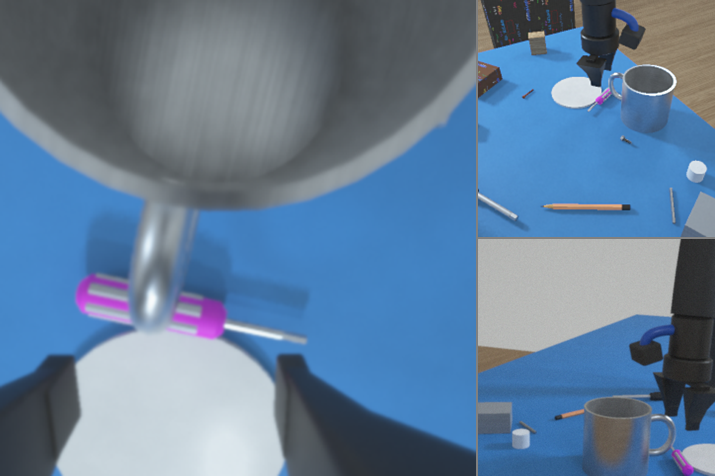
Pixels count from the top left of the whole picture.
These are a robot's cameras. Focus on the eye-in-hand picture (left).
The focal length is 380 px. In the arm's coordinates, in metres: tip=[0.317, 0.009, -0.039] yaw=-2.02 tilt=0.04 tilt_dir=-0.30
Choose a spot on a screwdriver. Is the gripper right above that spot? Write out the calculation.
Screwdriver: at (188, 316)
Spot straight below the gripper: (190, 320)
Offset right in the image ≈ -0.001 m
Offset up in the image ≈ 0.002 m
Image right, in the arm's axes = (cos(yaw), sin(yaw)) = (cos(-2.02), sin(-2.02)) = (-0.434, -0.901)
Image up, in the arm's axes = (-sin(yaw), cos(yaw)) = (0.901, -0.434)
Move = offset right × image right + offset up × image up = -0.001 × (-0.434, -0.901) + 0.002 × (0.901, -0.434) = (0.002, 0.000) m
Goal = tip + move = (0.317, 0.009) + (0.002, 0.000) = (0.319, 0.009) m
Length of the move = √(0.002² + 0.000²) = 0.002 m
Lined up (within 0.02 m)? 0.002 < 0.02, so yes
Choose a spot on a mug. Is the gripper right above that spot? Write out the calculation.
Mug: at (221, 86)
Spot straight below the gripper: (190, 320)
Offset right in the image ≈ 0.011 m
Offset up in the image ≈ 0.082 m
Image right, in the arm's axes = (cos(yaw), sin(yaw)) = (cos(-2.02), sin(-2.02)) = (-0.434, -0.901)
Image up, in the arm's axes = (-sin(yaw), cos(yaw)) = (0.901, -0.434)
Move = offset right × image right + offset up × image up = 0.011 × (-0.434, -0.901) + 0.082 × (0.901, -0.434) = (0.069, -0.045) m
Goal = tip + move = (0.317, 0.009) + (0.069, -0.045) = (0.386, -0.036) m
Length of the move = √(0.069² + (-0.045)²) = 0.082 m
Lined up (within 0.02 m)? 0.082 ≥ 0.02, so no
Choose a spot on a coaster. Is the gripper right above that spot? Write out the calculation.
Coaster: at (172, 431)
Spot straight below the gripper: (190, 320)
Offset right in the image ≈ -0.010 m
Offset up in the image ≈ -0.056 m
Image right, in the arm's axes = (cos(yaw), sin(yaw)) = (cos(-2.02), sin(-2.02)) = (-0.434, -0.901)
Image up, in the arm's axes = (-sin(yaw), cos(yaw)) = (0.901, -0.434)
Move = offset right × image right + offset up × image up = -0.010 × (-0.434, -0.901) + (-0.056) × (0.901, -0.434) = (-0.046, 0.033) m
Goal = tip + move = (0.317, 0.009) + (-0.046, 0.033) = (0.271, 0.042) m
Length of the move = √((-0.046)² + 0.033²) = 0.057 m
Lined up (within 0.02 m)? 0.057 ≥ 0.02, so no
